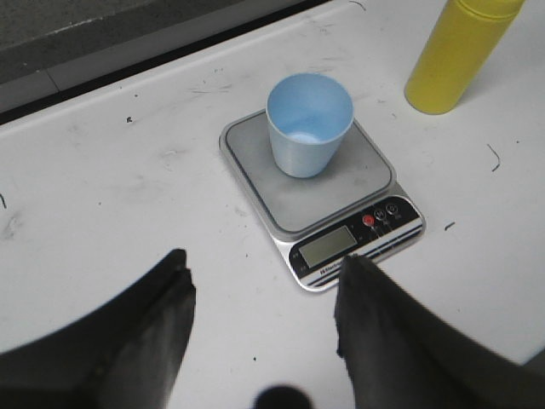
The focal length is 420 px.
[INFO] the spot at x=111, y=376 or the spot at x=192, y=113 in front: The spot at x=111, y=376.
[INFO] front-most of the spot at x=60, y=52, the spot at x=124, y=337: The spot at x=124, y=337.
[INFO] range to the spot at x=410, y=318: 8.4 centimetres.
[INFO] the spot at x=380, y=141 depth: 48.7 centimetres.
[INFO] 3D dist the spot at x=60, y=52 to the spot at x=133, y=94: 9.0 centimetres.
